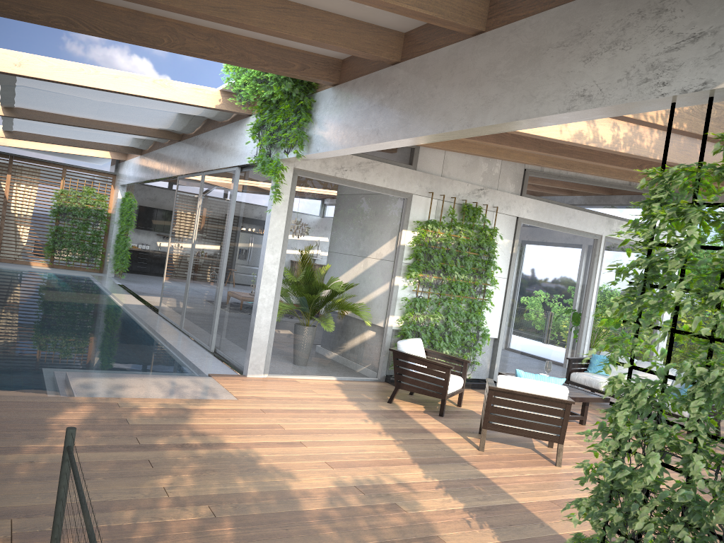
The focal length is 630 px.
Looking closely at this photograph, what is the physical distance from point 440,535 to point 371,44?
12.7ft

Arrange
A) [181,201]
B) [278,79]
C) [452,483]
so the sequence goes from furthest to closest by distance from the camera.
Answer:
[181,201], [278,79], [452,483]

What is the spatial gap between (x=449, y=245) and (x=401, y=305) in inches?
42.5

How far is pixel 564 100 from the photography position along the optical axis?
3748 millimetres

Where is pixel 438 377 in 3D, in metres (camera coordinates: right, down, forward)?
(0.90, 1.26, 7.40)

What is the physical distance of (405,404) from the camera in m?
7.54

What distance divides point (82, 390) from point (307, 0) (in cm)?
416

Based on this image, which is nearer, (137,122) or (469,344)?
(469,344)

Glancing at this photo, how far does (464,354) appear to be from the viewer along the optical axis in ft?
29.9

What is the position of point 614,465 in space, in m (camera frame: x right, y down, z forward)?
(1.23, 0.95, 3.06)

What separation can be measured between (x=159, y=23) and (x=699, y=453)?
529 cm

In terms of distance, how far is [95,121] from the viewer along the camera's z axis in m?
11.7

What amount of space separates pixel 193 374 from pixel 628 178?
7.32 m

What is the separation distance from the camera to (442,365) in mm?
7200

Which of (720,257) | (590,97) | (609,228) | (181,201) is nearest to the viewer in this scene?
(720,257)

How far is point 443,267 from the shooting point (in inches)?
352

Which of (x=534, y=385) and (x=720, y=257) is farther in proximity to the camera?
(x=534, y=385)

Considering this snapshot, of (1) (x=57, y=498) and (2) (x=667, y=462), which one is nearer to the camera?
(1) (x=57, y=498)

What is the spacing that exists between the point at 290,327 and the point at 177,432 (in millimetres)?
2933

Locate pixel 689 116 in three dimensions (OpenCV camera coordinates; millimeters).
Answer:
(3065, -1454, 5876)

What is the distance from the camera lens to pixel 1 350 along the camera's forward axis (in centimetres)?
758

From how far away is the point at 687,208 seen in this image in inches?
117

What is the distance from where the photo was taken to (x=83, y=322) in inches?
409
